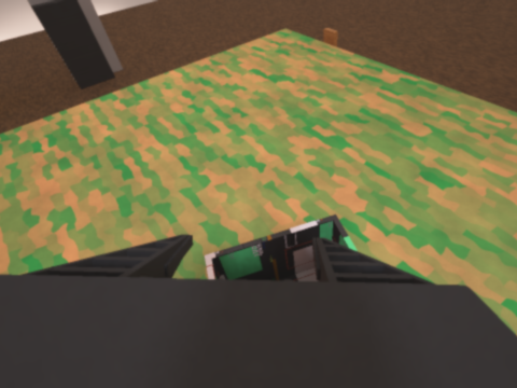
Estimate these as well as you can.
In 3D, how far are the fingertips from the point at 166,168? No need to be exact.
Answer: 37 cm, roughly.
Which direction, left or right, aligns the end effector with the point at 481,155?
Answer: Right, that's it.
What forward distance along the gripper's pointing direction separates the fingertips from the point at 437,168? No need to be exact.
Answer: Around 30 cm forward.
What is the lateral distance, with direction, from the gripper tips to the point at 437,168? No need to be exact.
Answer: Close to 22 cm to the right.
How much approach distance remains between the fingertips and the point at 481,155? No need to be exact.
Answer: Roughly 31 cm.
